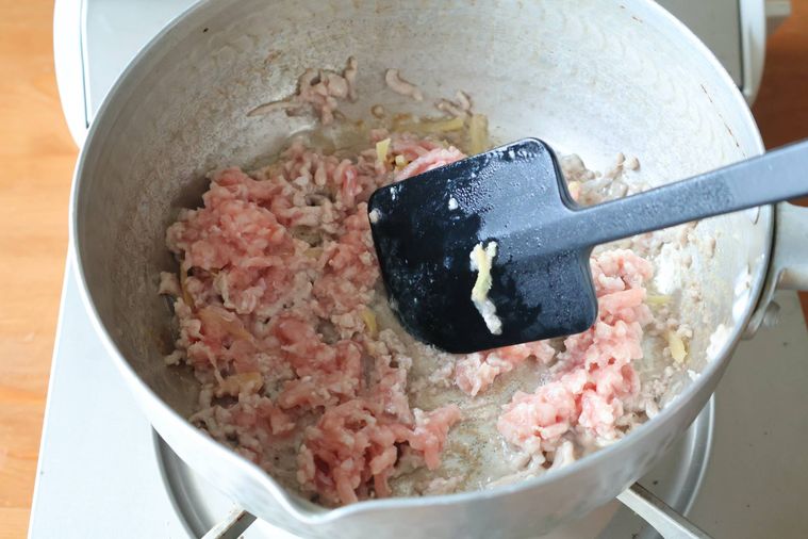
Grasp planning: width of the spatula head in inches?
Best guess: 2.7 inches.
If I'm looking through this camera, how far away is the spatula head in inches?
Close to 15.2 inches.
